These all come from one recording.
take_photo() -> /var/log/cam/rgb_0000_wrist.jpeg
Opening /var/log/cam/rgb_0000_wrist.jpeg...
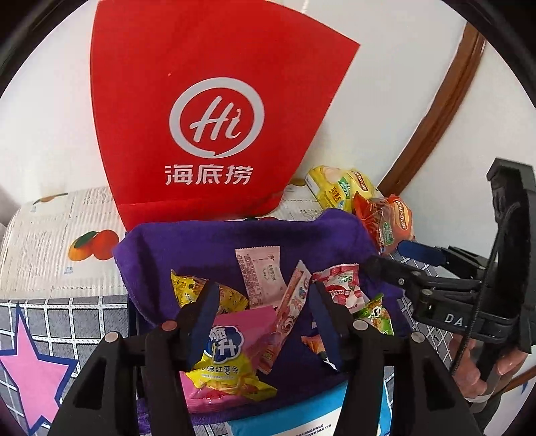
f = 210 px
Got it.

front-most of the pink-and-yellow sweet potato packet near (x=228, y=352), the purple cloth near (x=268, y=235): the pink-and-yellow sweet potato packet
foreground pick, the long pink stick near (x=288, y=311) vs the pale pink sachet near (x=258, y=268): the long pink stick
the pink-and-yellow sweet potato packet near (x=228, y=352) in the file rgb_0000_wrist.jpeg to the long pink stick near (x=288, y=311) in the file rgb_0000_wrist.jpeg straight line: 8.5 cm
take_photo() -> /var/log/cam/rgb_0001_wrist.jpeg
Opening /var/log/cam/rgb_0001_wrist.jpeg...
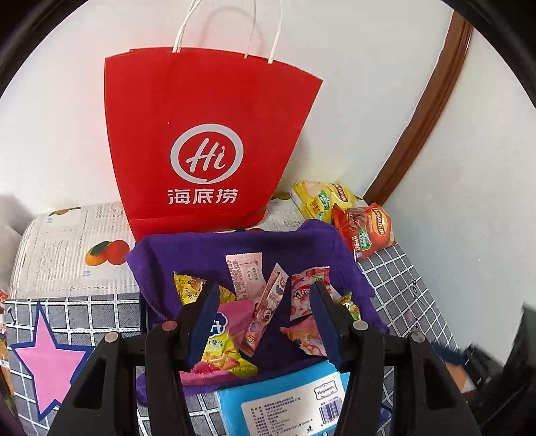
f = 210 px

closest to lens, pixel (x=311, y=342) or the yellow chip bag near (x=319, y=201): pixel (x=311, y=342)
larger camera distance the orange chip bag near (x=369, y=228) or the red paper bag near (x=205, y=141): the orange chip bag
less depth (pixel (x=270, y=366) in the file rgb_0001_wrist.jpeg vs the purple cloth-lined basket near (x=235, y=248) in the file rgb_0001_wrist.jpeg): pixel (x=270, y=366) in the file rgb_0001_wrist.jpeg
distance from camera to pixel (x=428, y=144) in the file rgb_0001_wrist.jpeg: 43.4 cm
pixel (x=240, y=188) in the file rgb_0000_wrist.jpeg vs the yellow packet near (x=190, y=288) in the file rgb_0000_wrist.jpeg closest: the yellow packet near (x=190, y=288) in the file rgb_0000_wrist.jpeg
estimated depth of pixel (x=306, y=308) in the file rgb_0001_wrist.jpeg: 27.0 cm
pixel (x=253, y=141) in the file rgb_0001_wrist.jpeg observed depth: 21.9 cm
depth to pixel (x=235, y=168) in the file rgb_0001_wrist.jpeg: 24.3 cm
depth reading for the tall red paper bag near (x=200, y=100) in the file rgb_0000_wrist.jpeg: 13.4 cm
